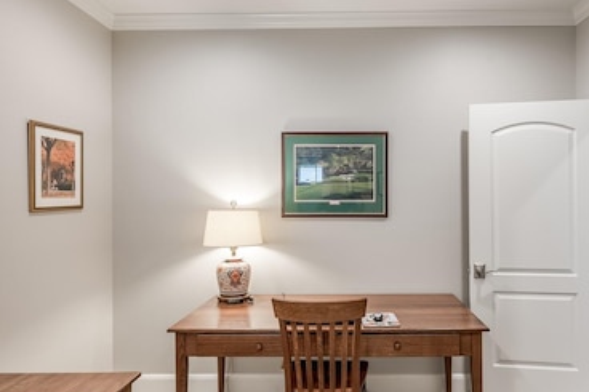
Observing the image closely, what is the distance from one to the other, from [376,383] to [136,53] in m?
2.89

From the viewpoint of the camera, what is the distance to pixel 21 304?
2.39 meters

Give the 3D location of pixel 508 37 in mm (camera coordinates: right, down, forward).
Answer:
(1520, -1119, 2812)

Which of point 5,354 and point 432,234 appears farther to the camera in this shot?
point 432,234

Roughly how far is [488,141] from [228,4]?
196 centimetres

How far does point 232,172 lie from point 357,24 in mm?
1366

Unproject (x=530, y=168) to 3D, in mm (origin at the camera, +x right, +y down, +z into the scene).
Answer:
(1545, -177, 2565)

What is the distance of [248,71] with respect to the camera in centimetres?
308

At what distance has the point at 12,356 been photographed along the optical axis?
7.60 feet

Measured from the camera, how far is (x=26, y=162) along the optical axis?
245 centimetres

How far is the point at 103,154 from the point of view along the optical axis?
10.2 feet

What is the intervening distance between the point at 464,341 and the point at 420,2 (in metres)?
2.13

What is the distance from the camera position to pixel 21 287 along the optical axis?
7.84 feet

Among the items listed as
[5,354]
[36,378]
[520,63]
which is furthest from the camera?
[520,63]

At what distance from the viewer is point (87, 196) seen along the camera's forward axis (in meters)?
2.94

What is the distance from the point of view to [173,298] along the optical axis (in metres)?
3.11

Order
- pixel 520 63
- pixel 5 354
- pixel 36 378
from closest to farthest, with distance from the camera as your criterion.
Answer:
pixel 36 378 < pixel 5 354 < pixel 520 63

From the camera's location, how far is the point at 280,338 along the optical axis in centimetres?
212

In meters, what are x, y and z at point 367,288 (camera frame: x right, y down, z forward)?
(0.53, 0.66, 2.94)

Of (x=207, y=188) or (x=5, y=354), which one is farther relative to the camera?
(x=207, y=188)

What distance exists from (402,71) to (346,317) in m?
1.84

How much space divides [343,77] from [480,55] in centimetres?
99

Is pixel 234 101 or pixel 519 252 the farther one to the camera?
pixel 234 101
